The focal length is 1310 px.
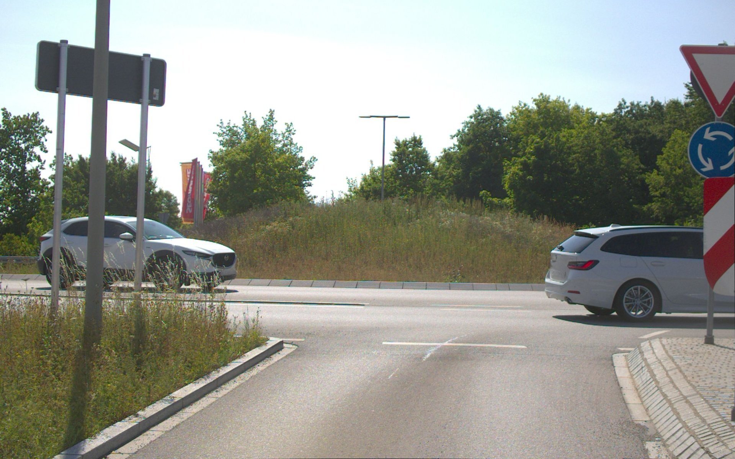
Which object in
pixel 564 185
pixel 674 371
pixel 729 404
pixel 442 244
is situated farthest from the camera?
pixel 564 185

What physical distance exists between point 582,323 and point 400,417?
9887 mm

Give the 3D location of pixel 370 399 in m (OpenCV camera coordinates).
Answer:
(0.05, 1.39, 10.50)

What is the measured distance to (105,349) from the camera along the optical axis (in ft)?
31.5

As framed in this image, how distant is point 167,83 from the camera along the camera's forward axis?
45.9ft

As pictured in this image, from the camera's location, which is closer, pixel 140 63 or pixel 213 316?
pixel 213 316

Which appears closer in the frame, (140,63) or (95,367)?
(95,367)

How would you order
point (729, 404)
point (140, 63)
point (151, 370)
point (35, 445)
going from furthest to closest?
point (140, 63), point (151, 370), point (729, 404), point (35, 445)

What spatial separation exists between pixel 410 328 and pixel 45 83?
6.19 metres

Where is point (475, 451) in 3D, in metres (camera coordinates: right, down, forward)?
(0.71, 1.45, 8.42)

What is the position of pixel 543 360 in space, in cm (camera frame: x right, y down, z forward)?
(185, 140, 1358)

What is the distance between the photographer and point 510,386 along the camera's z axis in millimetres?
11528

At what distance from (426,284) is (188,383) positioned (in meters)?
18.8

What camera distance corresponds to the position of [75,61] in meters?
13.2

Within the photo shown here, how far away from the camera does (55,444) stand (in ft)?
25.6

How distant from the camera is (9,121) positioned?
7378 cm

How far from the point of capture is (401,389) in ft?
36.8

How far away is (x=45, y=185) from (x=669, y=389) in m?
66.4

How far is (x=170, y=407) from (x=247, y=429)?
0.77 meters

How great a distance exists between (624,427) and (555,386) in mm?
2259

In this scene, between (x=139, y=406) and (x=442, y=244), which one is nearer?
(x=139, y=406)

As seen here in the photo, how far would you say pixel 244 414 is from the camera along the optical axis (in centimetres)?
958

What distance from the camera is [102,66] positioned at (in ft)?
44.4
